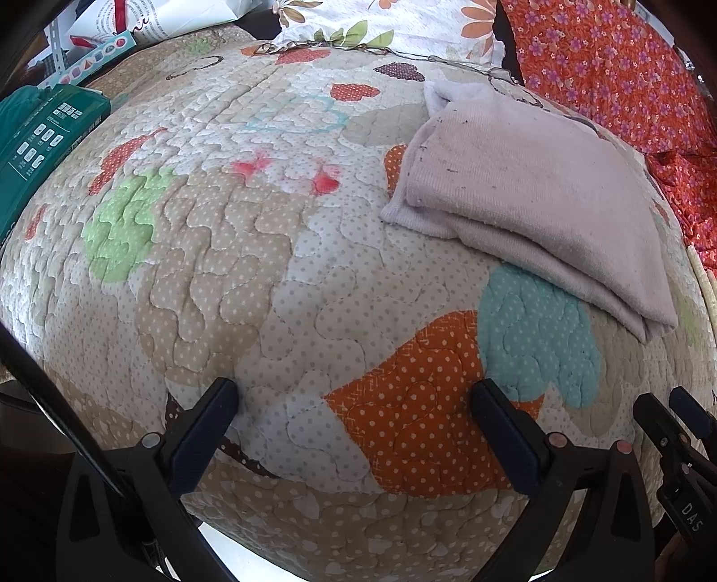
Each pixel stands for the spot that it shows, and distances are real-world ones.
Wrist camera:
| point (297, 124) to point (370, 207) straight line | 5 inches |
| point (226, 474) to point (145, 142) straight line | 11 inches |
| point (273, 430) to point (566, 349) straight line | 6 inches |
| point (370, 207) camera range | 6 inches |
